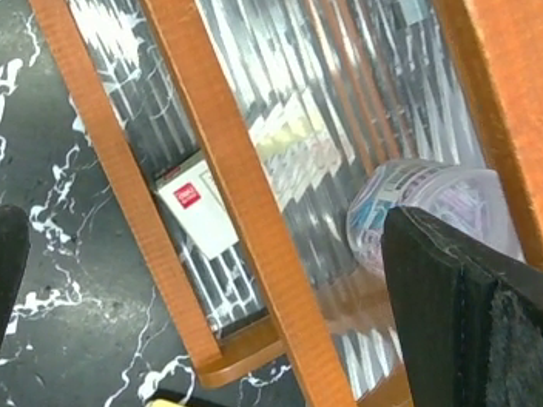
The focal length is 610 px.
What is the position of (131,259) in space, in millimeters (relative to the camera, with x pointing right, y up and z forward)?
(-94, -37, 407)

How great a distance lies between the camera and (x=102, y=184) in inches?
15.41

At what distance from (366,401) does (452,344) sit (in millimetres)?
199

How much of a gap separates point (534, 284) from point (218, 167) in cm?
16.8

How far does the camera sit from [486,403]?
0.320 feet

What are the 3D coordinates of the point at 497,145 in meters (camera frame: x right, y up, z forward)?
(0.050, 0.013, 0.135)

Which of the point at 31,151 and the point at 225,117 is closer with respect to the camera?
the point at 225,117

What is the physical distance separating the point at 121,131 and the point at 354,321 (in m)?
0.179

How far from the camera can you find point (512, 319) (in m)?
0.088

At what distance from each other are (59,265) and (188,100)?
0.202 metres

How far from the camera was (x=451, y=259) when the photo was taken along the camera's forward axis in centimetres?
10.9

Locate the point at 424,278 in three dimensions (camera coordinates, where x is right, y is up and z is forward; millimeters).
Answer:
(30, -14, 123)

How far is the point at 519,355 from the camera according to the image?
8.6 cm

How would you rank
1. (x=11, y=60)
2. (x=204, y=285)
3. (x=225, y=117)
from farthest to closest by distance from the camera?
(x=204, y=285) → (x=11, y=60) → (x=225, y=117)

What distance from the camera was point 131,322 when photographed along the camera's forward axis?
414 millimetres

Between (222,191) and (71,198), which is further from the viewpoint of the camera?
(71,198)

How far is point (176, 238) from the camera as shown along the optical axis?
41.0 centimetres

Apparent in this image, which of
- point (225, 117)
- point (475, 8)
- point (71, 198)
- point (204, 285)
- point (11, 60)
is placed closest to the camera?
point (475, 8)

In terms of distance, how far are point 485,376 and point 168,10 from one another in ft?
0.605

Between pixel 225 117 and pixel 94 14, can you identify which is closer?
pixel 225 117

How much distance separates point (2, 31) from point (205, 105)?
0.624 feet

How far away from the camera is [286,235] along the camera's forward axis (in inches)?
10.46

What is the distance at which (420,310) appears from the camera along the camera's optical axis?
127mm
